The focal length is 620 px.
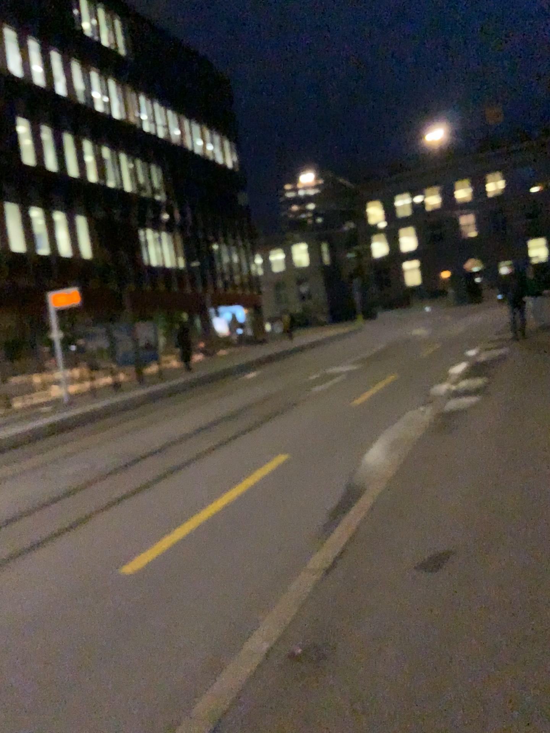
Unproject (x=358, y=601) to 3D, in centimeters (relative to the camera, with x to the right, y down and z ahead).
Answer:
(43, 123, 313)

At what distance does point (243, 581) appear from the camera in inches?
151

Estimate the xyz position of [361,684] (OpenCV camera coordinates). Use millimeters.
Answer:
(344, 1285, 2441)

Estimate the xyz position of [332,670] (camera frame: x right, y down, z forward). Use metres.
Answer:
(0.24, 1.29, 2.57)

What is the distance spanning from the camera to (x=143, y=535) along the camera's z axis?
16.1 feet

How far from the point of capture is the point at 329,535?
13.7ft

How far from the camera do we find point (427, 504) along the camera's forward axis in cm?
438

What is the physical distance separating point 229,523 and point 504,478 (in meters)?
2.13

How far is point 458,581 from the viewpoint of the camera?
3156mm

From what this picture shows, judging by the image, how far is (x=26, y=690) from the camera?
296cm

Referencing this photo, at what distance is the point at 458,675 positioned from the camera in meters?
2.40

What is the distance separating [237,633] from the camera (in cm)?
322

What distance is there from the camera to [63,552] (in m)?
4.77

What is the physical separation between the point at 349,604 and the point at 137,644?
1138mm
